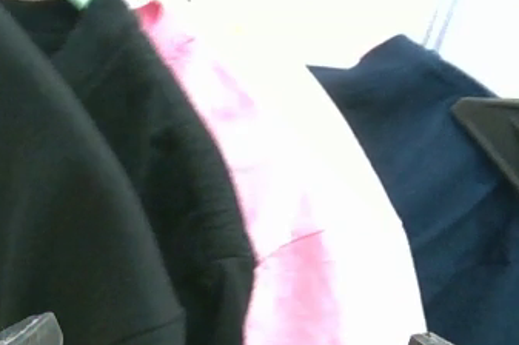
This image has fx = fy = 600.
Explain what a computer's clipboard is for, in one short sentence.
It temporarily holds copied or cut data so it can be pasted elsewhere.

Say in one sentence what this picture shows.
It is a blurry close-up of several pieces of cloth that look like clothes, side by side in black, pink, white and navy.

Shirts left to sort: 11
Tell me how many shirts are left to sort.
11 shirts

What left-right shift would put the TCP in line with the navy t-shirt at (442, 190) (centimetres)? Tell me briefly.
I'd say 13.8 cm to the right.

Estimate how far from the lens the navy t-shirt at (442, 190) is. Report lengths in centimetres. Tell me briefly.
I'd estimate 40.6 cm.

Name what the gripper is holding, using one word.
Nothing

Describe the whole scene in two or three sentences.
Several pieces of fabric that look like garments fill the view, with black ones on the left, pink and white in the middle, and navy on the right. The top of the picture is very bright and washed out. Parts of what looks like a gripper show at the bottom corners.

